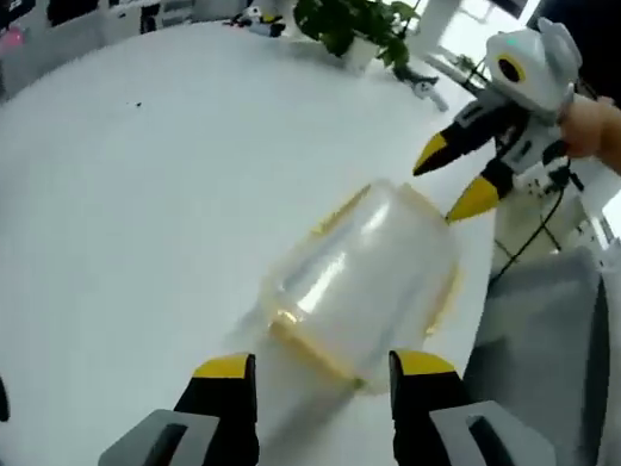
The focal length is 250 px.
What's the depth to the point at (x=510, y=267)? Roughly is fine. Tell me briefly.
The camera is 304 mm from the point at (x=510, y=267).
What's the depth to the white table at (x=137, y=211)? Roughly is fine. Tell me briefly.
The camera is 214 mm from the white table at (x=137, y=211).
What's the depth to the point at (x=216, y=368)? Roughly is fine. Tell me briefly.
The camera is 89 mm from the point at (x=216, y=368).
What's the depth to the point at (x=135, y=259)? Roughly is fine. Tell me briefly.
The camera is 189 mm from the point at (x=135, y=259).
